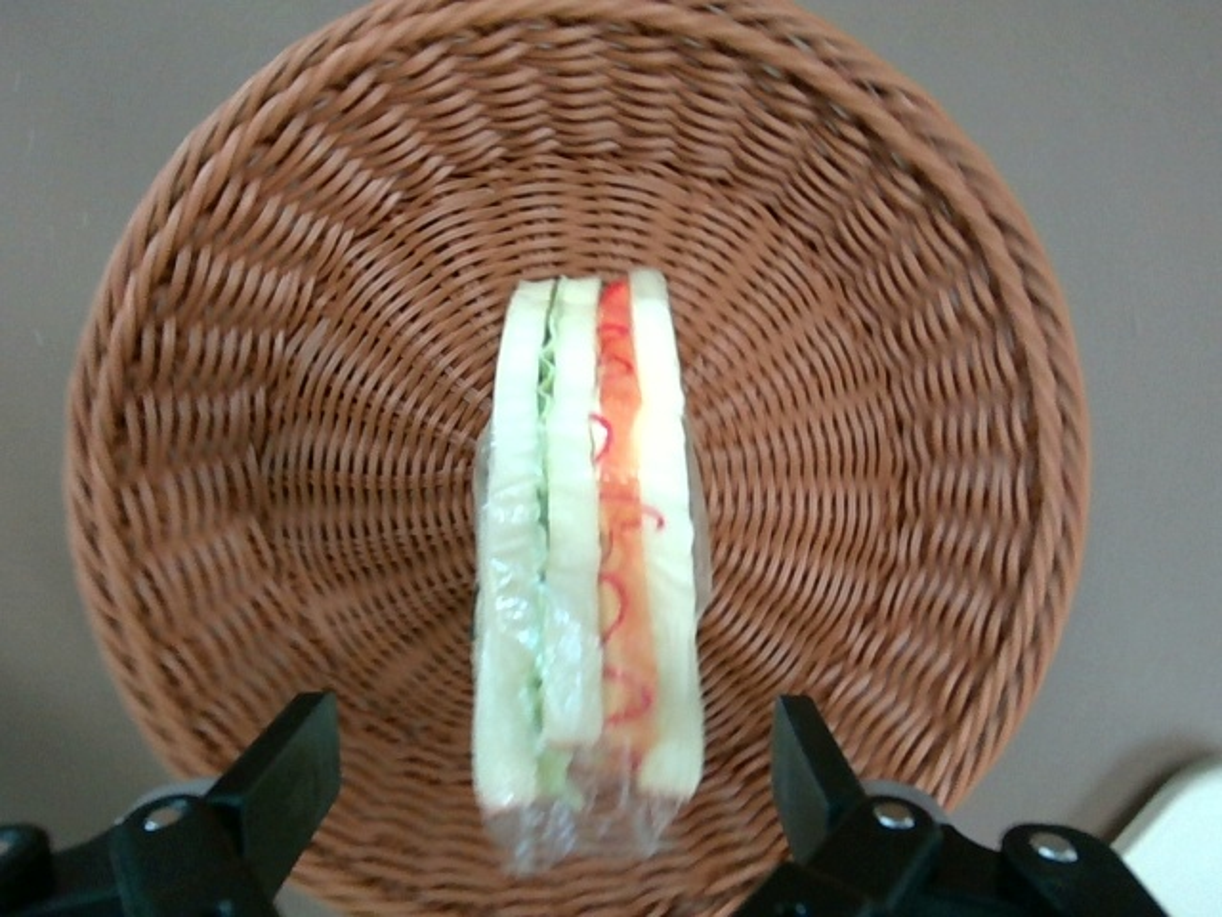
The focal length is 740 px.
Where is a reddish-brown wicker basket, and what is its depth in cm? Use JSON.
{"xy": [249, 421], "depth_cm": 24.4}
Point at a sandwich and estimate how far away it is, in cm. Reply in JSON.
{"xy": [589, 554], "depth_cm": 16.2}
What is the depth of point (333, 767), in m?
0.148
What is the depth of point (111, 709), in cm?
27.0
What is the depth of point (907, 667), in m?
0.246
